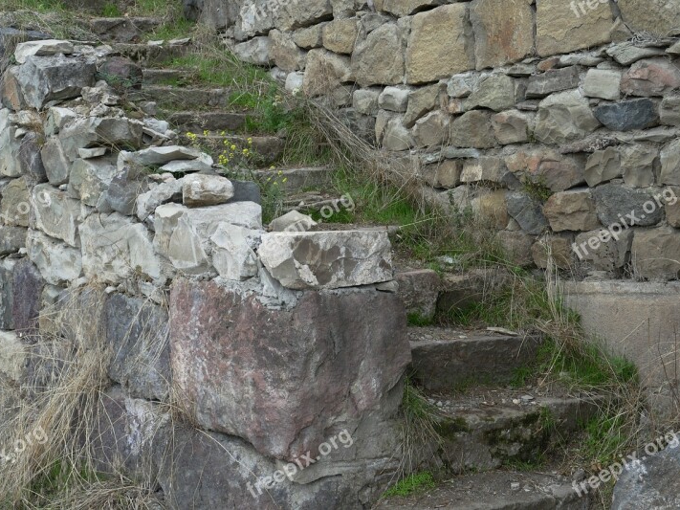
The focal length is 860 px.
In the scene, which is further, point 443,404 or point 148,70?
point 148,70

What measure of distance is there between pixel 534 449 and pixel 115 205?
6.57 ft

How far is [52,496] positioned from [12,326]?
137 cm

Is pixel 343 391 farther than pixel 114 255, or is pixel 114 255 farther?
pixel 114 255

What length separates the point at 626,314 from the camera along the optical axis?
147 inches

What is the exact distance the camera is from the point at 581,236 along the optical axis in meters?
4.01

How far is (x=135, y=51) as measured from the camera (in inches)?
227

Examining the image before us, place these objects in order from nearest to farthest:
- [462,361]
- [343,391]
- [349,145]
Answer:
[343,391], [462,361], [349,145]

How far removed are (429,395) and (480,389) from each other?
263 mm

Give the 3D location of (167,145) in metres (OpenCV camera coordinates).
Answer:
(-0.77, -0.49, 3.85)

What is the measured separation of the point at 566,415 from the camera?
3.52m

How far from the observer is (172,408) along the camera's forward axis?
10.9ft

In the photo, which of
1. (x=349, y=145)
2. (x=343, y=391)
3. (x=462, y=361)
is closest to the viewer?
(x=343, y=391)

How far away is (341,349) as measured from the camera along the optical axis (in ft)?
9.68

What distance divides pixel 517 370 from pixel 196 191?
5.25 feet

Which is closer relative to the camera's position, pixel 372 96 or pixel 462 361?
pixel 462 361

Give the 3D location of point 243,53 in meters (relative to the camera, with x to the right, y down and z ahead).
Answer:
(-0.68, -1.42, 6.08)

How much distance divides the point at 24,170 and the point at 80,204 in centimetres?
70

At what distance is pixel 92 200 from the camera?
3836 mm

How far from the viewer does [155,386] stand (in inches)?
137

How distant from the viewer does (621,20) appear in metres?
3.72

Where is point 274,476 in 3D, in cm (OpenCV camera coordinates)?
(-23, 78, 304)

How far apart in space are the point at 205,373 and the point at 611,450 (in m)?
1.61
